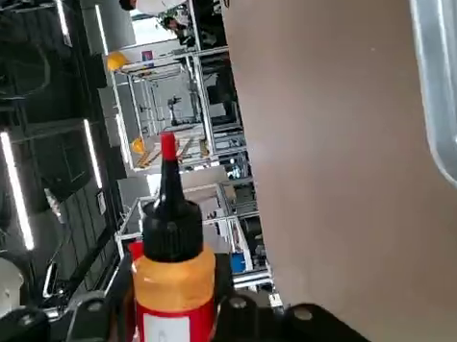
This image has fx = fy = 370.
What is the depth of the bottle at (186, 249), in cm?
13.1
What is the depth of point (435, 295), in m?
0.282
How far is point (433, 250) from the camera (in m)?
0.273
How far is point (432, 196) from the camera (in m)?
0.261
